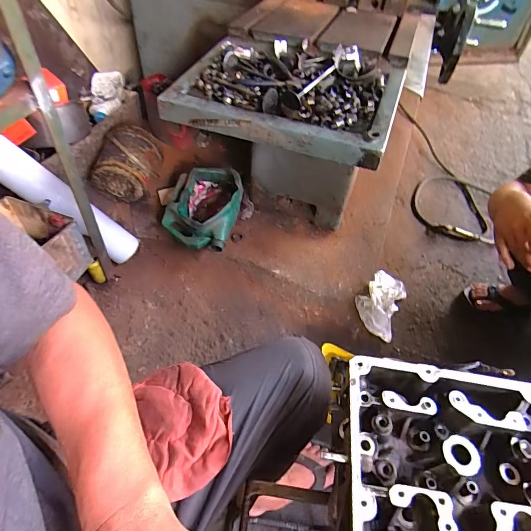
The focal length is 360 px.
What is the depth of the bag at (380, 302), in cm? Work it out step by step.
Edges: (401, 280), (369, 333)
True size ~ 18.5 cm
Size in pixels = sqrt((401 - 369)**2 + (333 - 280)**2) = 62 px
Depth = focal length * true size / size in pixels = 360 * 18.5 / 62 = 107.4 cm
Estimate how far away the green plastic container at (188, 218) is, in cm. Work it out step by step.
Edges: (202, 166), (202, 249)
True size ~ 26.8 cm
Size in pixels = 249 - 166 = 83 px
Depth = focal length * true size / size in pixels = 360 * 26.8 / 83 = 116.2 cm
